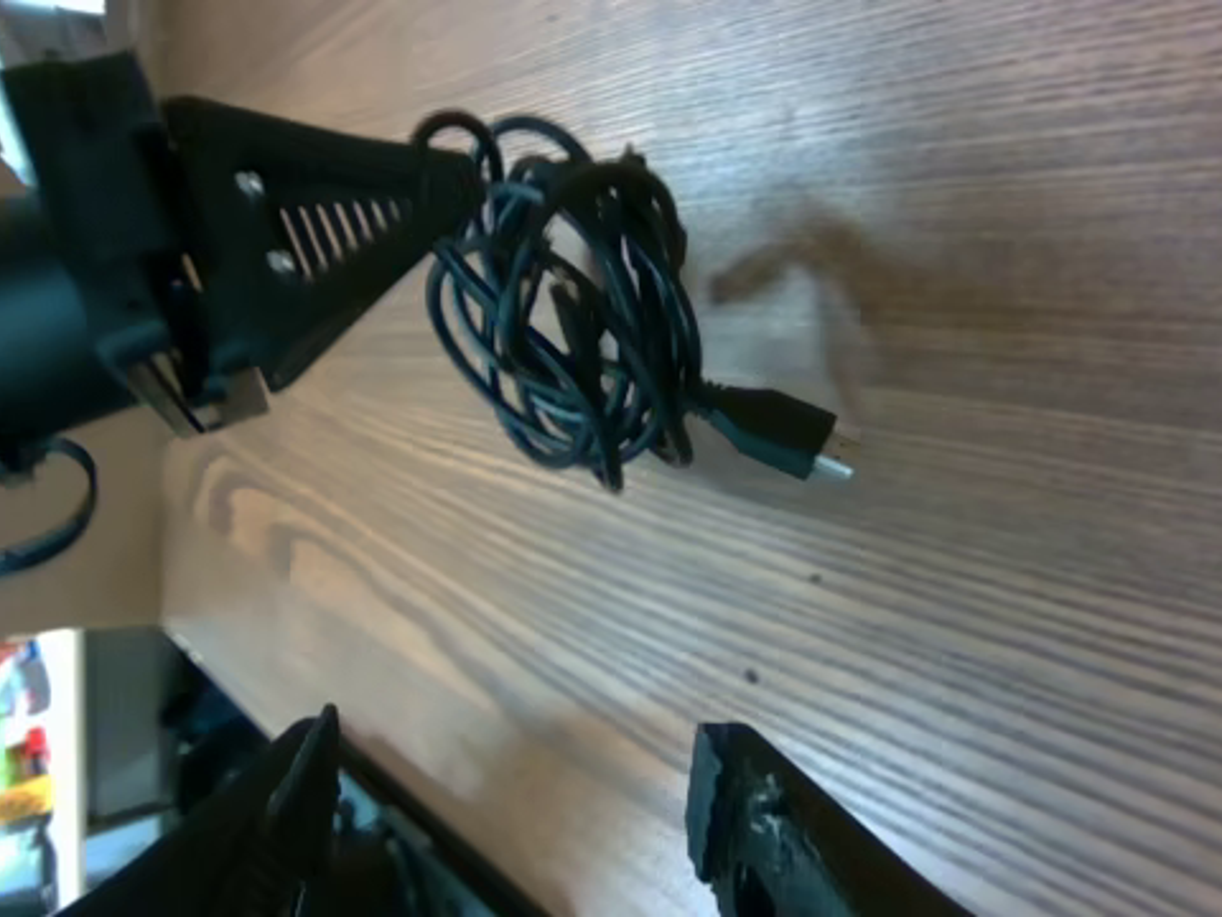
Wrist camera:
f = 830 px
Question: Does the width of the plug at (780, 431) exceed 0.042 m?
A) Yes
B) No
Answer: B

